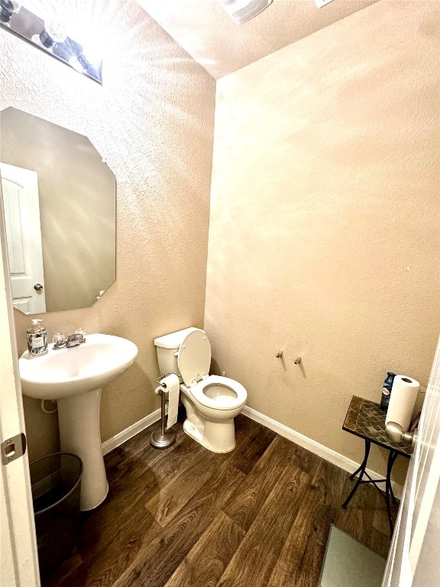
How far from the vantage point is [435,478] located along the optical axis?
316 mm

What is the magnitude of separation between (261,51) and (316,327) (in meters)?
1.85

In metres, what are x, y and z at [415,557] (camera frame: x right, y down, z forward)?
(0.27, 0.36, 0.32)

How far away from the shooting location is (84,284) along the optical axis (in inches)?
51.5

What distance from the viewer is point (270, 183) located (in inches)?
64.8

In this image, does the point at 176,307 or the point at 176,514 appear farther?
the point at 176,307

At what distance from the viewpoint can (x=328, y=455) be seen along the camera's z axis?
1.60 metres

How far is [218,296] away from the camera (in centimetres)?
202

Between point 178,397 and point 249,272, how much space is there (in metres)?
1.05

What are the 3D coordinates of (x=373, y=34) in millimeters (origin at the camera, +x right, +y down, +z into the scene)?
(805, -1362, 1229)

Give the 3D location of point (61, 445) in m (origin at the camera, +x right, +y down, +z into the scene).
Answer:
(-0.81, 0.78, 1.20)

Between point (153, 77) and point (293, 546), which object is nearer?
point (293, 546)

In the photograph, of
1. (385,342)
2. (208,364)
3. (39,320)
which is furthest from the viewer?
(208,364)

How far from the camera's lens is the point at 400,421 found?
3.92 feet

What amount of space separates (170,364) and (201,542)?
0.93 meters

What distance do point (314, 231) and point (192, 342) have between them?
1.15m

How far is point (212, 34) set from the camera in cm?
145

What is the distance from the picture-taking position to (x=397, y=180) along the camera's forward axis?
123 centimetres

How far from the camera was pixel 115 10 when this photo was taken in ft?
3.99

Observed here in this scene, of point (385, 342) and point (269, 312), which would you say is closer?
point (385, 342)

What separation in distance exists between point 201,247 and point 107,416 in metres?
1.39

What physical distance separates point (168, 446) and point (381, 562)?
1252 mm

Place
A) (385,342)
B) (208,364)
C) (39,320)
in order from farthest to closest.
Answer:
(208,364) > (385,342) > (39,320)
